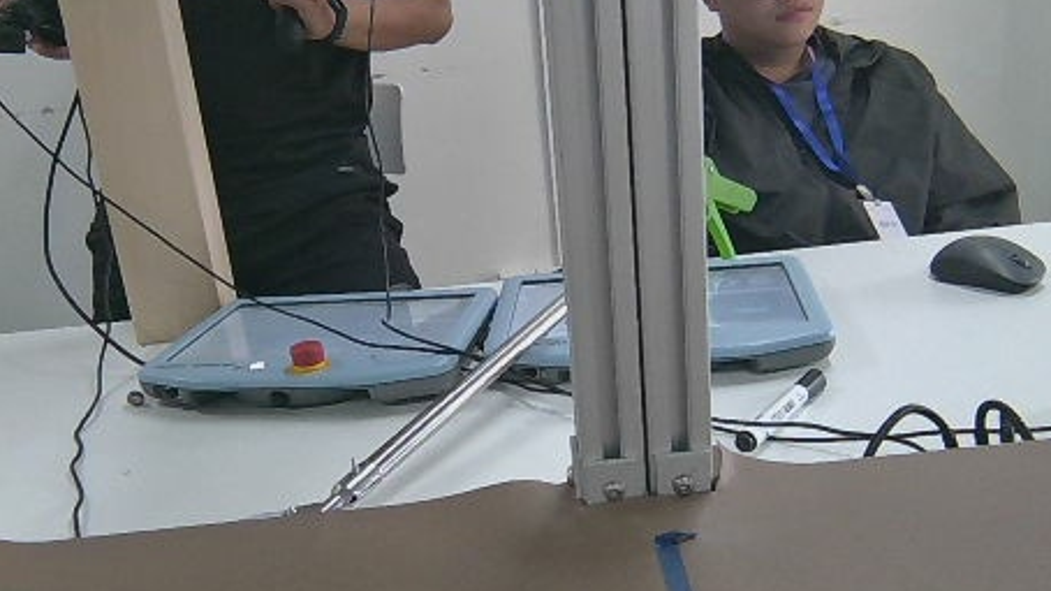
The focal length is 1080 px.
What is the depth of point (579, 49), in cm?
44.1
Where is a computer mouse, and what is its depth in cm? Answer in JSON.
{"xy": [987, 265], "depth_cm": 104.6}
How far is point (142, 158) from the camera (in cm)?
108.8
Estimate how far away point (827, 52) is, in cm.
165.1
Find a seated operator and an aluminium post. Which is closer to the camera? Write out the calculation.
Seated operator: at (816, 89), depth ≈ 160.6 cm
Aluminium post: at (626, 137), depth ≈ 44.8 cm
Compare the depths: 44.8 < 160.6
Closer to the camera: aluminium post
